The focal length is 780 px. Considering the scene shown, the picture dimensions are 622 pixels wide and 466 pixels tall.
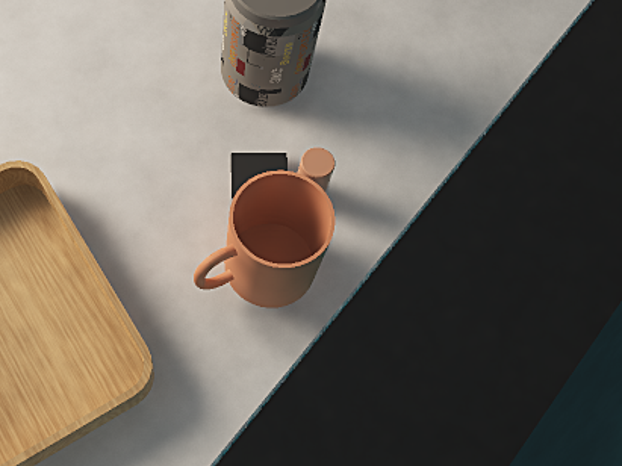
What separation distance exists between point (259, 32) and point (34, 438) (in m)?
0.395

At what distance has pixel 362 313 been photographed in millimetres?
1354

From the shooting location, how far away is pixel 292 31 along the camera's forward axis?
0.676 metres

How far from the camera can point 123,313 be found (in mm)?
640

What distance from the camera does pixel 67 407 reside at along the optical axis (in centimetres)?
63.8

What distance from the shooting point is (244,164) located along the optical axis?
2.439ft

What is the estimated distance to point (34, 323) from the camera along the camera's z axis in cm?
66.1

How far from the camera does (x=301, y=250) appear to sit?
2.373ft

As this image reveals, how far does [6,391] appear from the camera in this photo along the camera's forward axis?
635 millimetres

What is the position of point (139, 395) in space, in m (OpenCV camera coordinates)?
(-0.143, 0.136, 0.631)

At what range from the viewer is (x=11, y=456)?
615mm

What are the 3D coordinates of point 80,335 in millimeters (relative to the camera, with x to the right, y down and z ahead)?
(-203, 90, 663)

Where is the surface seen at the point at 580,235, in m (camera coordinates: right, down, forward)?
(0.479, 0.006, 1.471)
